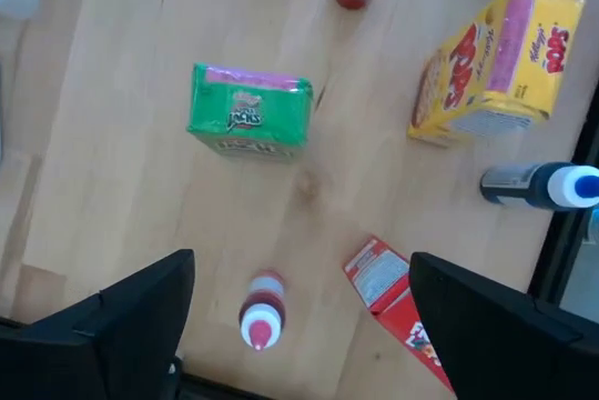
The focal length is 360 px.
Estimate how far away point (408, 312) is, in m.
0.210
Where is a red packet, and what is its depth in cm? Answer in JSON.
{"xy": [386, 290], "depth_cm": 21.8}
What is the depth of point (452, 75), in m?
0.256
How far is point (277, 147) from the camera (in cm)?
23.1
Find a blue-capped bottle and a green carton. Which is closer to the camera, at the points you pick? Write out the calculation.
Blue-capped bottle: pixel (541, 183), depth ≈ 24.6 cm
Green carton: pixel (247, 111), depth ≈ 20.7 cm
Comparison: 20.7 < 24.6
Answer: green carton
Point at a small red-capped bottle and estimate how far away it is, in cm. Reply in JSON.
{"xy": [262, 317], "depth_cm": 24.3}
